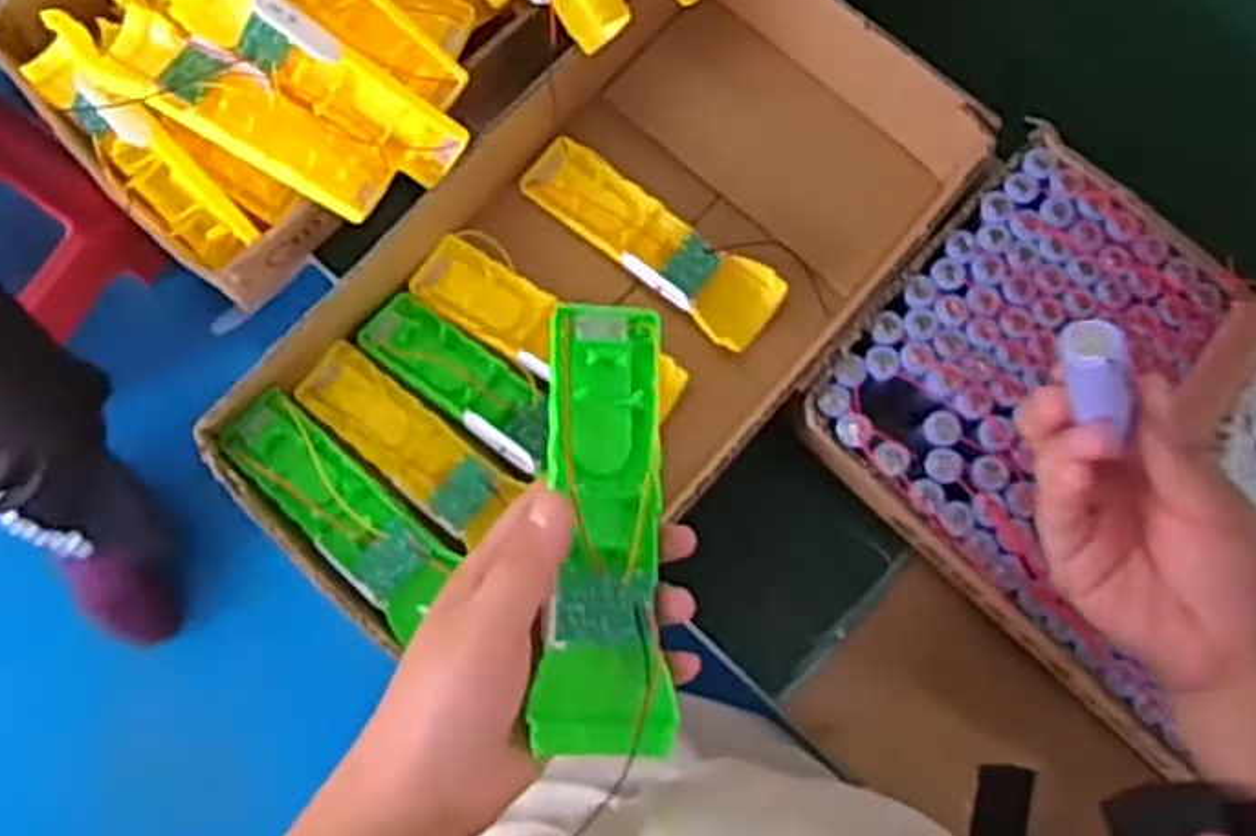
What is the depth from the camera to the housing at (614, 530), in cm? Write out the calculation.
Opposite edges: (602, 304), (602, 756)
Actual span across the line of sight ≈ 16.5 cm
Span in the image = 756 - 304 = 452 px
Focal length ≈ 1140 px
Depth = focal length · actual span / span in the image = 1140 · 16.5 / 452 = 41.6 cm
